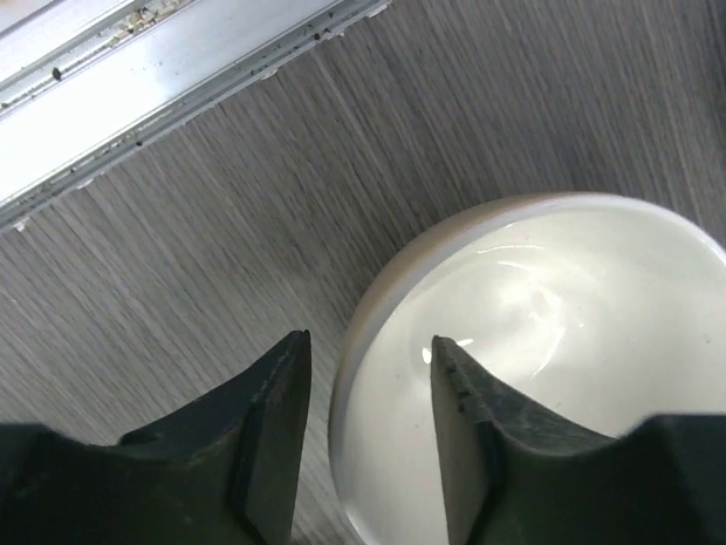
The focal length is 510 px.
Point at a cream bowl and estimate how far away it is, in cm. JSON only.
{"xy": [579, 286], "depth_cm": 17.2}
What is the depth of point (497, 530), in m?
0.066
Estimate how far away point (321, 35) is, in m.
0.149
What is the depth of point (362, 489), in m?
0.141
